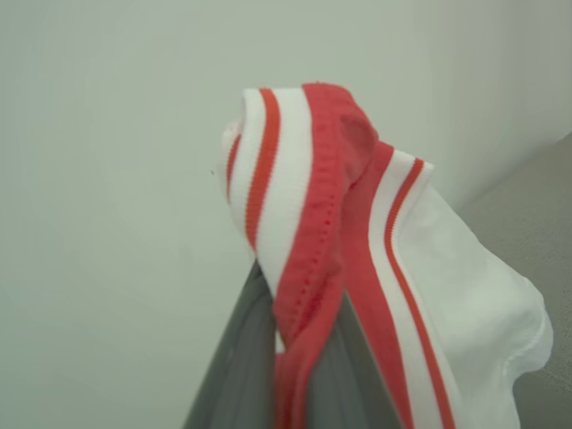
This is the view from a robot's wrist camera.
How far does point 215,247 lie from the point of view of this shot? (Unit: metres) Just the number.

0.565

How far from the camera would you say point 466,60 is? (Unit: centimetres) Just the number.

80.9

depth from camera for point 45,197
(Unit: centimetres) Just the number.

42.1

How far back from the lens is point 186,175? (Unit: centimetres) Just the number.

51.6

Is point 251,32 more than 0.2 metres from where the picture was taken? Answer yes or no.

Yes.

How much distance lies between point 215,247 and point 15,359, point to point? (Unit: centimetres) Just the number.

30.2

